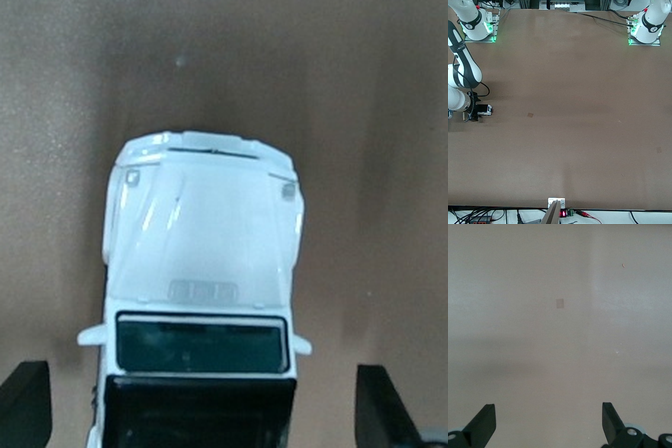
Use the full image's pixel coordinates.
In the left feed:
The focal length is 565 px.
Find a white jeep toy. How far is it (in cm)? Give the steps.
Position in the image: (203, 263)
Edge pixels: (91, 328), (293, 328)
Span in the image = 293 - 91 = 202 px
True span ≈ 5.0 cm
Depth = focal length * true span / span in the image = 565 * 5.0 / 202 = 14.0 cm
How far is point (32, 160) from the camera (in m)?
0.16
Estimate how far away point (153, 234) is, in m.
0.14
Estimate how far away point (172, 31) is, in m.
0.16
